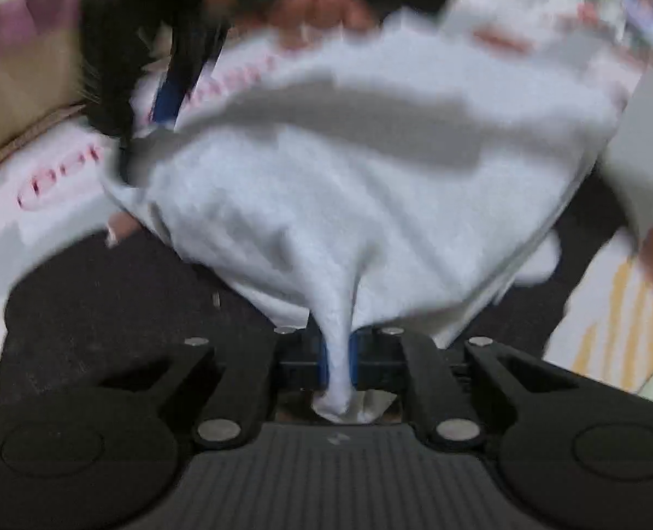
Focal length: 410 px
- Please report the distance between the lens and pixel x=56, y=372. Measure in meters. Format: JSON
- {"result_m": 0.185}
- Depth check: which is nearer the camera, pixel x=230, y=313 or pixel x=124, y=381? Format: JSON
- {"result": "pixel x=124, y=381"}
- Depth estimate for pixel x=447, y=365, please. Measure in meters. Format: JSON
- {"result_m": 0.087}
